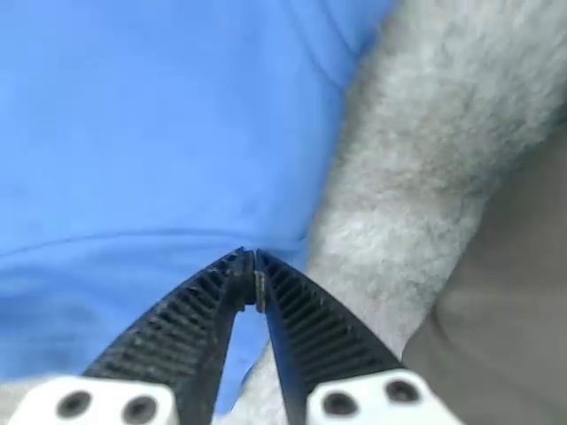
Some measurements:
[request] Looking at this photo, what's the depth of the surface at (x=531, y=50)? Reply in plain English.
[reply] The surface at (x=531, y=50) lies at roughly 10.8 centimetres from the camera.
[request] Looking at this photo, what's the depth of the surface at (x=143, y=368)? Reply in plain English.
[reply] The surface at (x=143, y=368) lies at roughly 8.3 centimetres from the camera.
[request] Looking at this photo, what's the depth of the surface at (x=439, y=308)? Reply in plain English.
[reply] The surface at (x=439, y=308) lies at roughly 13.1 centimetres from the camera.
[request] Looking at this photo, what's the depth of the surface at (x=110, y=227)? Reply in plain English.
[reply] The surface at (x=110, y=227) lies at roughly 14.1 centimetres from the camera.
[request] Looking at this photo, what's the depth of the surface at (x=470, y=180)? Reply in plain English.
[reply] The surface at (x=470, y=180) lies at roughly 12.9 centimetres from the camera.
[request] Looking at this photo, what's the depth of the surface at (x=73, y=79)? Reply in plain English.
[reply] The surface at (x=73, y=79) lies at roughly 11.5 centimetres from the camera.
